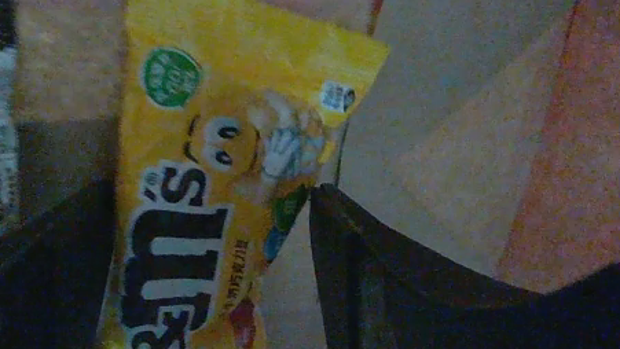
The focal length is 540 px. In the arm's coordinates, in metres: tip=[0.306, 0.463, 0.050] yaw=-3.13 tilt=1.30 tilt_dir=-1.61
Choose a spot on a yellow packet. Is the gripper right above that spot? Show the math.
Yellow packet: pixel (242, 84)
Spot straight below the gripper: (221, 189)
Error right in the picture ≈ -0.002 m
Error up in the picture ≈ 0.013 m
Picture right, in the arm's axes = (cos(yaw), sin(yaw)) = (cos(-3.13), sin(-3.13)) = (-1.000, -0.012)
Picture up, in the arm's axes = (-sin(yaw), cos(yaw)) = (0.012, -1.000)
Move = error right × picture right + error up × picture up = -0.002 × (-1.000, -0.012) + 0.013 × (0.012, -1.000) = (0.002, -0.013) m
Goal = tip + move = (0.306, 0.463) + (0.002, -0.013) = (0.308, 0.450) m
Length of the move = √(0.002² + (-0.013)²) = 0.013 m
Lined up (within 0.02 m)? 0.013 < 0.02, so yes
